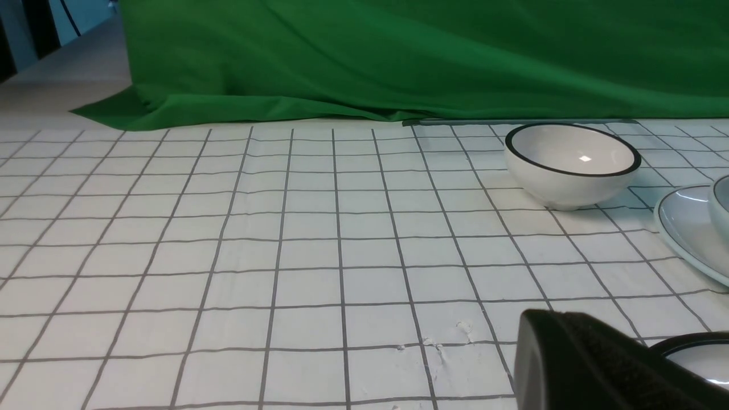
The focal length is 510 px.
Say the depth of the spot at column 389, row 179. Answer in centimeters. Answer in JSON. -> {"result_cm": 50.7}
Say the depth of the spot at column 245, row 215. Answer in centimeters. Answer in JSON. -> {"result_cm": 44.5}
Say the depth of the spot at column 451, row 111. Answer in centimeters. Answer in JSON. -> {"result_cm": 63.0}
Say the depth of the spot at column 490, row 107. Answer in centimeters. Answer in JSON. -> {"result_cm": 63.4}
